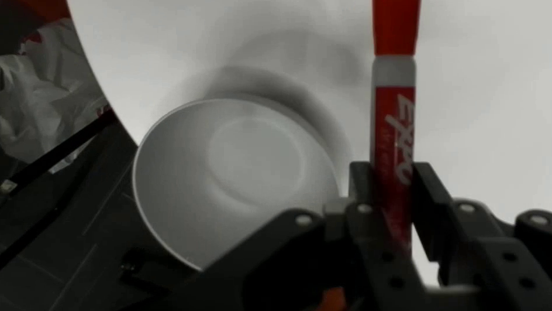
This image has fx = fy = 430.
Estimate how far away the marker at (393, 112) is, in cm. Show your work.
Real size ≈ 1.5 cm
Endpoints: (372, 111), (414, 113)
Size in the image = √((414 - 372)² + (113 - 111)²) = 42 px
Depth = focal length · real size / size in the image = 430 · 1.5 / 42 = 15.4 cm
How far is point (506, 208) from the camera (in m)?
0.393
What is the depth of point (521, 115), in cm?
35.4
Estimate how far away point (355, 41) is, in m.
0.344
